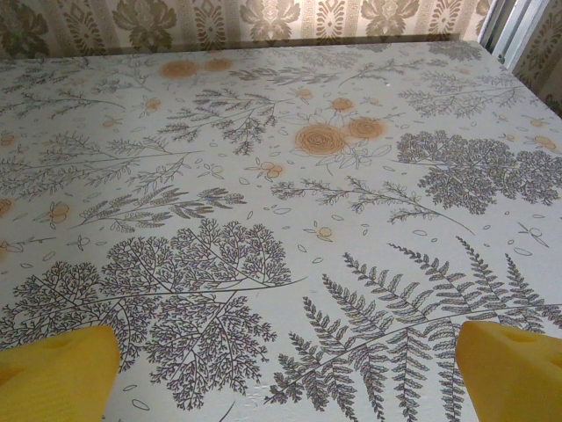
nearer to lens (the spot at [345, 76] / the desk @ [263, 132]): the desk @ [263, 132]
